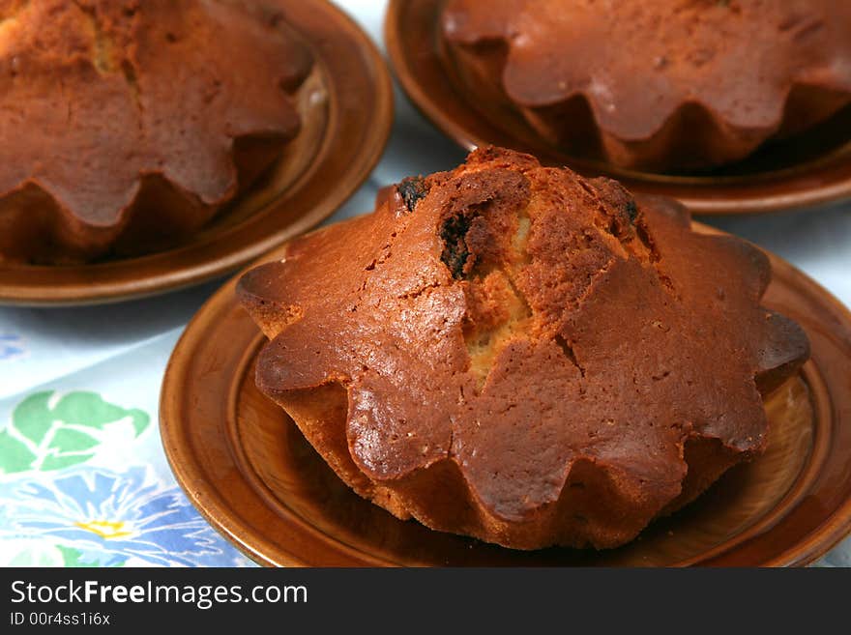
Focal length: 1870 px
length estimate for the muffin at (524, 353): 105mm
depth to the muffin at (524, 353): 359mm
